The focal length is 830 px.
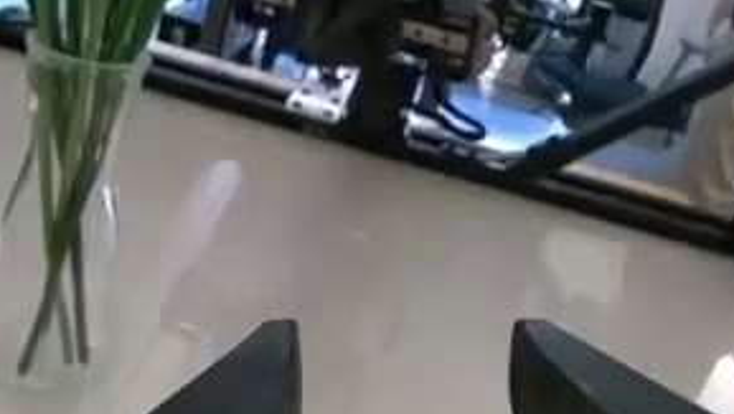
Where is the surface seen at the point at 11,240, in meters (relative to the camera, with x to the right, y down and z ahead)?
(-0.146, 0.014, 0.330)

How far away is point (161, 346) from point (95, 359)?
0.035 metres

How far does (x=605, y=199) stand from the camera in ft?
2.538

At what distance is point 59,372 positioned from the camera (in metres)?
0.342

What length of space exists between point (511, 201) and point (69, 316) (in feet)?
1.575

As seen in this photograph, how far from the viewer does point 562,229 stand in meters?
0.713

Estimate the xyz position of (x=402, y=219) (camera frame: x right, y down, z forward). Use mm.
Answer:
(26, 10, 628)

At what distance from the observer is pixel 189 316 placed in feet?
1.373

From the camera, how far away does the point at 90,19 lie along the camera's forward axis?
0.947ft

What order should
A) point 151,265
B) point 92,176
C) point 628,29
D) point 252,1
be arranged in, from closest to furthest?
point 92,176 → point 151,265 → point 252,1 → point 628,29

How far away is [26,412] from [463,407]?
20.9 cm

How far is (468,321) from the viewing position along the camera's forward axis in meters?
0.507

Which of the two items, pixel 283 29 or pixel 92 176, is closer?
pixel 92 176

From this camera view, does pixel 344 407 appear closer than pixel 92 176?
No

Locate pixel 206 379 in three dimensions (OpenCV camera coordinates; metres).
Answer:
(-0.017, 0.018, 0.086)

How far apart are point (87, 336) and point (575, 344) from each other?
0.289 m

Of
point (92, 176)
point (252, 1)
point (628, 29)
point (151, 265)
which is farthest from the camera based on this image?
point (628, 29)

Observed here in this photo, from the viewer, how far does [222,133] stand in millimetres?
689

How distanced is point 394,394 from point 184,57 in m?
0.503

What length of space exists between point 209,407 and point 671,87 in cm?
72.3

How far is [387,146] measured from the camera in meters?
0.752

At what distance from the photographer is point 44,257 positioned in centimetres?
32.3

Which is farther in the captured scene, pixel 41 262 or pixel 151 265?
pixel 151 265
